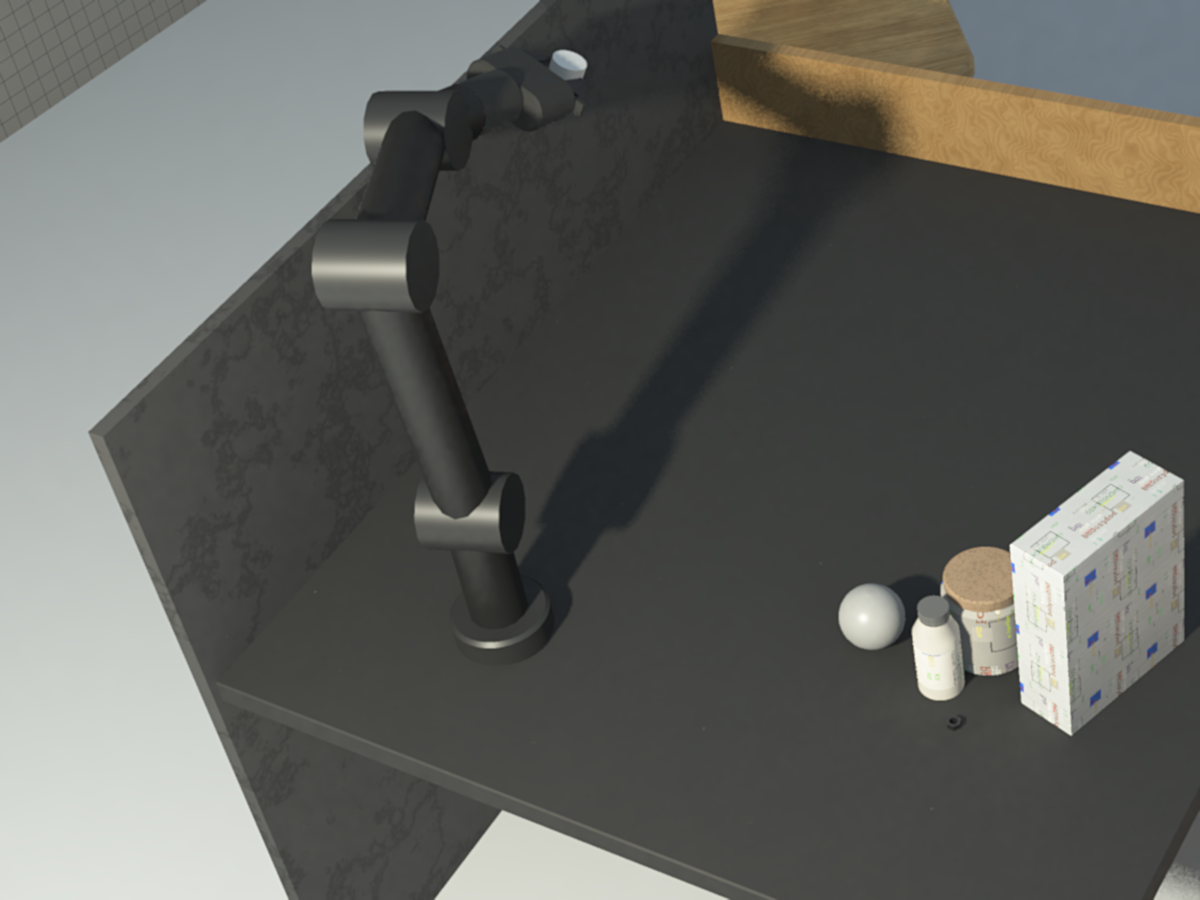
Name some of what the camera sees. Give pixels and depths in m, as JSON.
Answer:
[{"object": "cylinder", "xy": [568, 65], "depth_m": 2.508}, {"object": "box", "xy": [1099, 591], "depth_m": 2.076}]

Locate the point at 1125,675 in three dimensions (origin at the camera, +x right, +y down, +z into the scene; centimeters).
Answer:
(50.9, 21.8, 218.0)

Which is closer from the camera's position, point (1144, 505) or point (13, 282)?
point (1144, 505)

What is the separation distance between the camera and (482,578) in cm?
230.7

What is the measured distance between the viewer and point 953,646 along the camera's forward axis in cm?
218.2

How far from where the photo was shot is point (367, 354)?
250.5cm

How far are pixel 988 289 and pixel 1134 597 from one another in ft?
2.157

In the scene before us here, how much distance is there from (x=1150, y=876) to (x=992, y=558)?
1.149ft

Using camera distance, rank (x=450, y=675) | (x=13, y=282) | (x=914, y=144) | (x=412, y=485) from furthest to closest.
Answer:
1. (x=13, y=282)
2. (x=914, y=144)
3. (x=412, y=485)
4. (x=450, y=675)

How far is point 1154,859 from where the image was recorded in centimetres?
204.1

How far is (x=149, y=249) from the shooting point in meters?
4.163

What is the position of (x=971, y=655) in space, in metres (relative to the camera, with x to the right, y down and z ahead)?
(0.366, 0.203, 2.220)

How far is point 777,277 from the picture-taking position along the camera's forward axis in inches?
109.41

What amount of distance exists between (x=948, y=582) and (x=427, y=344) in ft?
1.840

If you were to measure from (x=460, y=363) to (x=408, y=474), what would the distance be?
0.150 metres

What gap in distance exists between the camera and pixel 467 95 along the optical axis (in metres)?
2.366

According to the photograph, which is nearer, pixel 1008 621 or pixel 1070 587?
pixel 1070 587

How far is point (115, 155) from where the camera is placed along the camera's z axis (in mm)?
4432
